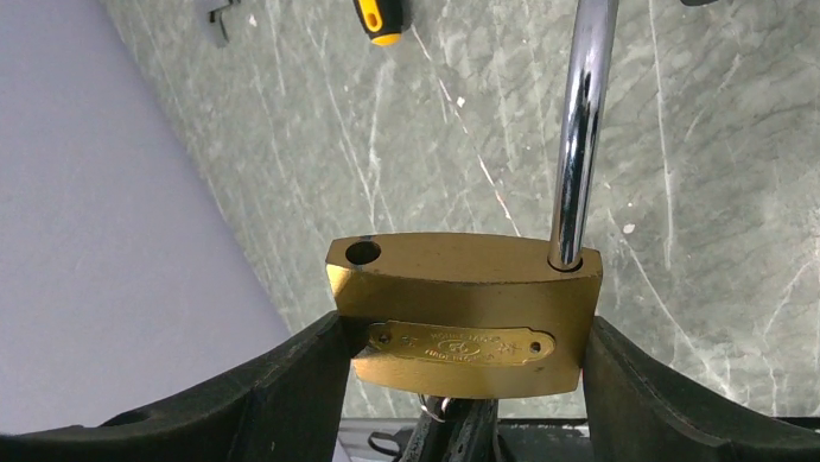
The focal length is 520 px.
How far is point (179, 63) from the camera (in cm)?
61.0
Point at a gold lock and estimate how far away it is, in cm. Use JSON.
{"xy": [468, 317], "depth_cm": 13.0}
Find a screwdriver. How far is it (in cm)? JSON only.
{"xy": [387, 8], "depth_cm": 33.2}
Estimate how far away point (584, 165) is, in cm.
11.6
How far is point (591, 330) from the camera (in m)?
0.132
